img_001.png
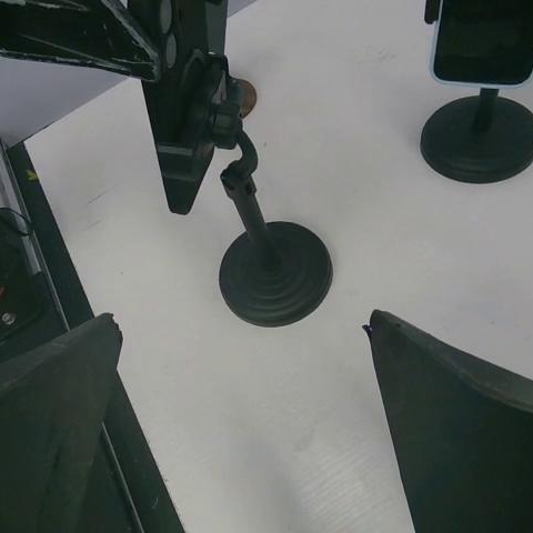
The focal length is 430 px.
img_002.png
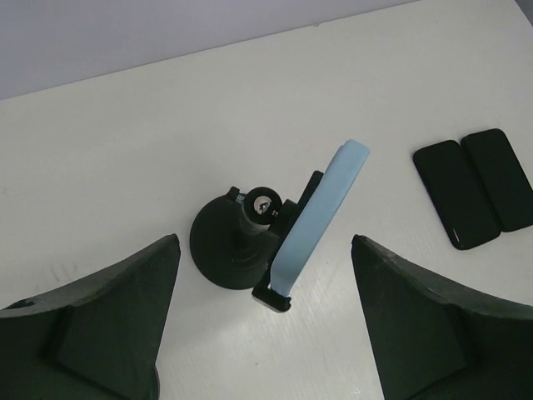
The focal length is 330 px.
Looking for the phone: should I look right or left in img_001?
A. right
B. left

A. right

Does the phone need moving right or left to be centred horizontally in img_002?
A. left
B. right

A. left

